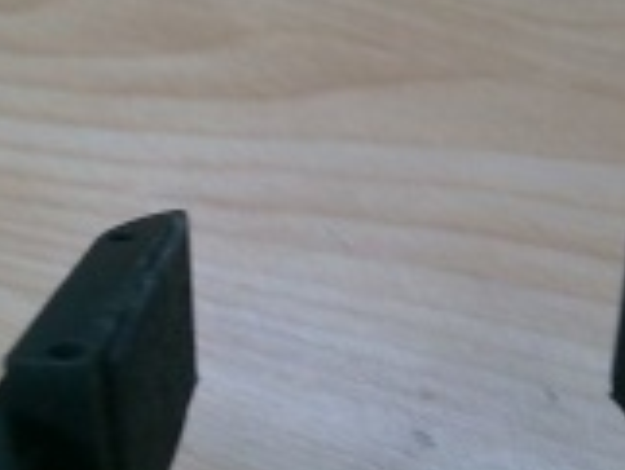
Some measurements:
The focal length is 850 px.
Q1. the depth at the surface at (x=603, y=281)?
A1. 15.7 centimetres.

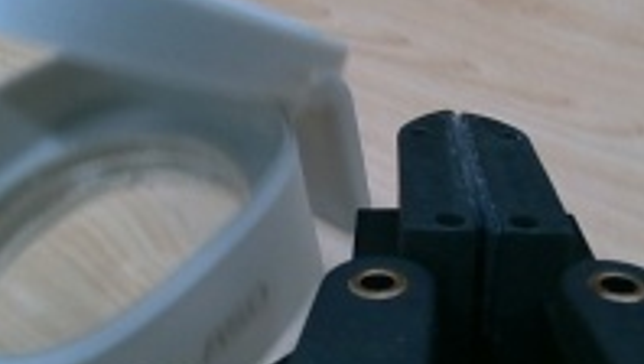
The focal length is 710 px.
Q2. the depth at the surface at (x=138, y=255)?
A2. 26.4 centimetres.

